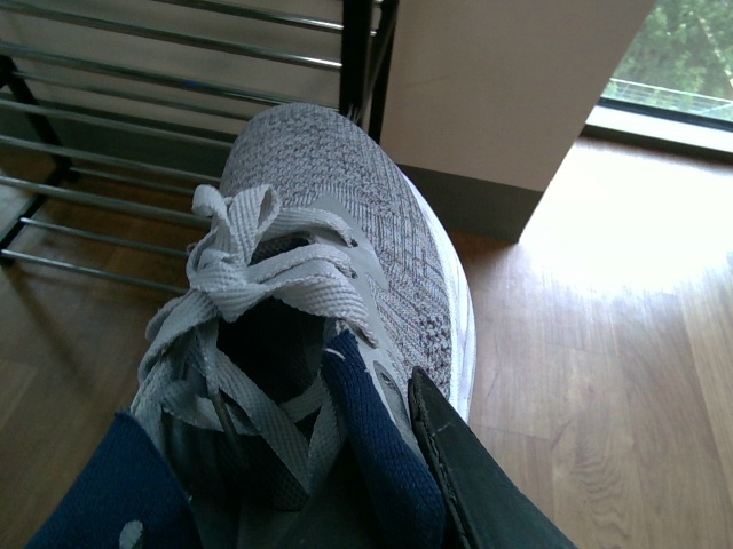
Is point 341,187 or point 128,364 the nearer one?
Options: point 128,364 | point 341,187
point 341,187
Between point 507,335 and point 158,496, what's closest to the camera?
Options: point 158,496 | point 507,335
point 158,496
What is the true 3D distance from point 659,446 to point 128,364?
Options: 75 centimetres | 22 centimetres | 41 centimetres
75 centimetres
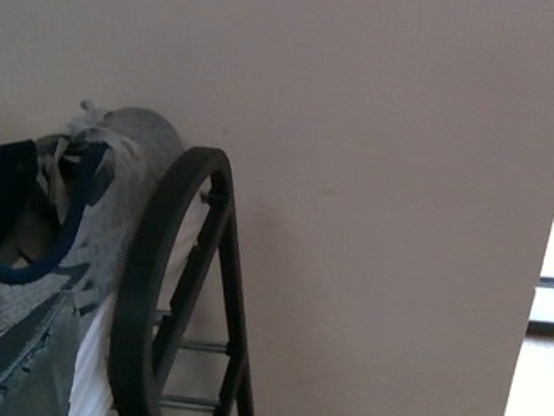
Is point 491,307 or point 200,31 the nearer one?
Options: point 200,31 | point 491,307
point 200,31
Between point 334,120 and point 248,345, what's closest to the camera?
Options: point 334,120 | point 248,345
point 334,120
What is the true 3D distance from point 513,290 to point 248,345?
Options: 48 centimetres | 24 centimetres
24 centimetres
